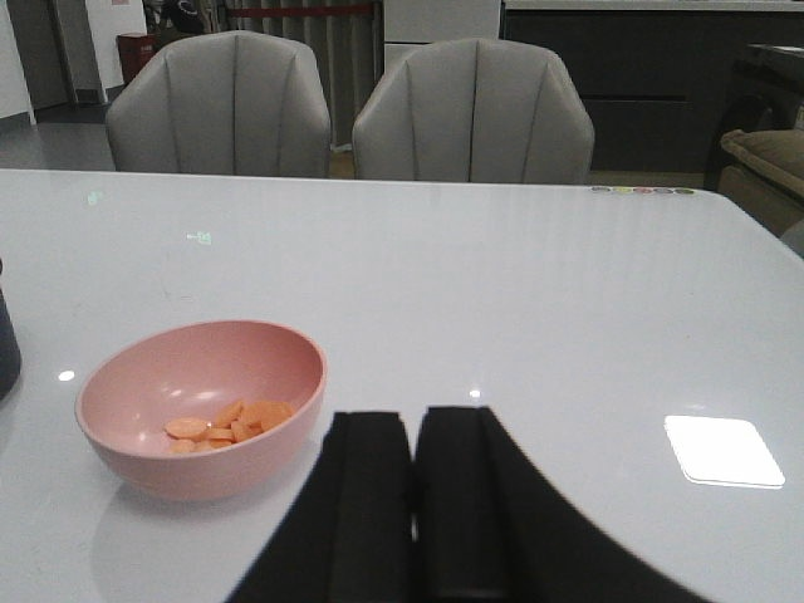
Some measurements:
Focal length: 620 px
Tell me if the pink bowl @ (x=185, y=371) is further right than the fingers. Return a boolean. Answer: False
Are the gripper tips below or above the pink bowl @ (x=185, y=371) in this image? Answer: Below.
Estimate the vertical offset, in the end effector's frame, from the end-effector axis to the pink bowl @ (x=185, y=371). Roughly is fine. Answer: Down 12 cm.
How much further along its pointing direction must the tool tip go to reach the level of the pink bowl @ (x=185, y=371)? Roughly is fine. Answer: About 26 cm.
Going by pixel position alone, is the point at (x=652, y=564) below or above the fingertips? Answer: Below.
